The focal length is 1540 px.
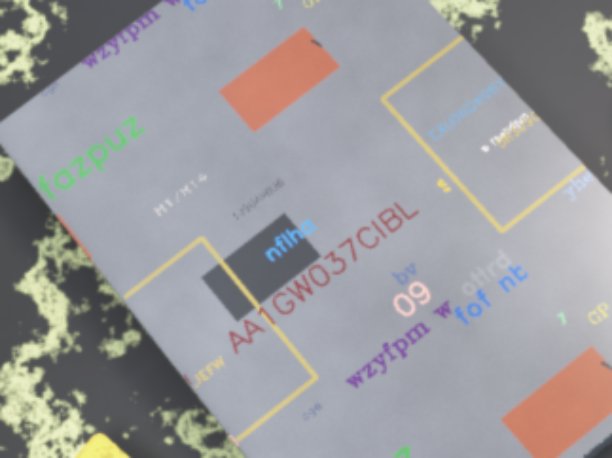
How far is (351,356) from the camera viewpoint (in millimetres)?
569

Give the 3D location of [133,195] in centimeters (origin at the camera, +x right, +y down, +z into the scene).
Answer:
(-6.7, -1.3, 59.7)

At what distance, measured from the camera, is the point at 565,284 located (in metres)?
0.570

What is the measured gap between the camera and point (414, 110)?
1.963 feet

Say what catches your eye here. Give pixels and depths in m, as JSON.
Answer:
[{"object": "book", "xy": [360, 250], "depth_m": 0.582}]

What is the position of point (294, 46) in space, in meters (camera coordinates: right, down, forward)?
(-0.005, -0.072, 0.612)

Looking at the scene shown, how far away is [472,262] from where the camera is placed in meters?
0.576

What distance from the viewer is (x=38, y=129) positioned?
0.610 m

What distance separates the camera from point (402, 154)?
0.593m

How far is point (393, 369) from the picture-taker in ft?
1.856

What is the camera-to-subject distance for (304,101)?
1.981ft
